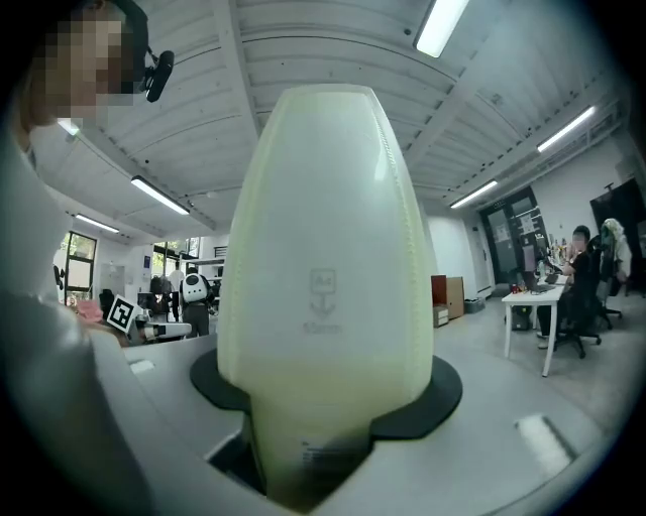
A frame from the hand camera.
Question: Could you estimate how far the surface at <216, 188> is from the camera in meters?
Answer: 2.20 metres.

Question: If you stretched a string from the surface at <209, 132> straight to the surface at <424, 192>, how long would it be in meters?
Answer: 3.99 metres.

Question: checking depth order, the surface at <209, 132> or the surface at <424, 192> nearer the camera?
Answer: The surface at <209, 132>.

